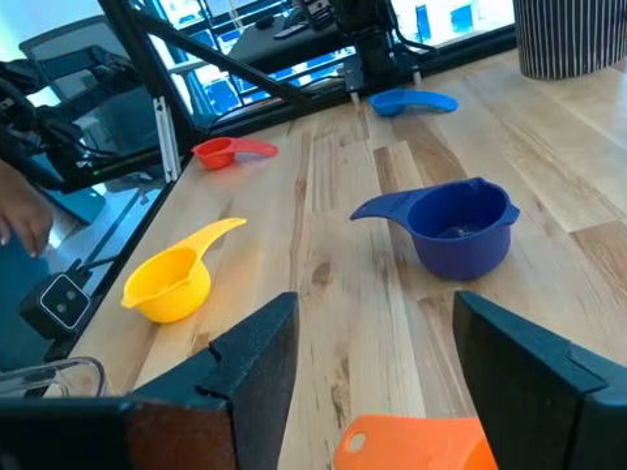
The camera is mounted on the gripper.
Operator: sideways offset the blue measuring cup at (459, 214) vs gripper
Robot: Right: 8.5 cm.
